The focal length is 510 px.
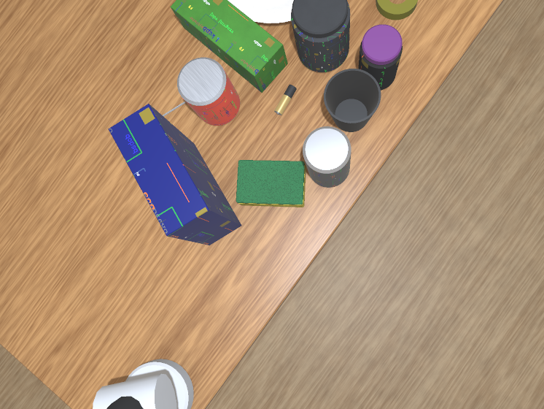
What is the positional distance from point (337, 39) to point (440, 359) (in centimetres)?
122.6

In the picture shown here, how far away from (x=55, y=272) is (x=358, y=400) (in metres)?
1.13

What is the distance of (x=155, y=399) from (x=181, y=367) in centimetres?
13.0

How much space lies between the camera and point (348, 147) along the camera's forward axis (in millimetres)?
687

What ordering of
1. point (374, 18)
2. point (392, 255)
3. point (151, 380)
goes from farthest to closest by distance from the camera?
point (392, 255), point (374, 18), point (151, 380)

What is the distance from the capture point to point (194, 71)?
2.442 ft

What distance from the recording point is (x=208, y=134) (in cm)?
84.4

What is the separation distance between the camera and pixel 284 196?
2.547ft

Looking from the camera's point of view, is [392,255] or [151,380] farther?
[392,255]

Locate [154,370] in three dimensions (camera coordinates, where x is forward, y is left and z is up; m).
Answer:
(0.769, 0.177, -0.249)

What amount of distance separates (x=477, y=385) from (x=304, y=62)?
1251mm

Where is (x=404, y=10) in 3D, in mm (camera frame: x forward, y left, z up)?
(808, -211, 309)

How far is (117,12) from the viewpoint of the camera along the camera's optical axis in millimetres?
898

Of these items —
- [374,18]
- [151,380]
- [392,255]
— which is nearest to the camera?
[151,380]

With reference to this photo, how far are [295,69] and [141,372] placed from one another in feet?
1.75

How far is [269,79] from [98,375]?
1.793ft

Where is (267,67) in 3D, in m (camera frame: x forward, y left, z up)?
(0.784, 0.007, 0.211)

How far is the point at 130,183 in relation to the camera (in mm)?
851

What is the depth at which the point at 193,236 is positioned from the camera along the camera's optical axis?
2.289ft

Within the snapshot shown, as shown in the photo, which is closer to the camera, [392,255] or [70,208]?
[70,208]

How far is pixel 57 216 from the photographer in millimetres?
861

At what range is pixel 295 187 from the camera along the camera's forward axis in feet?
2.55
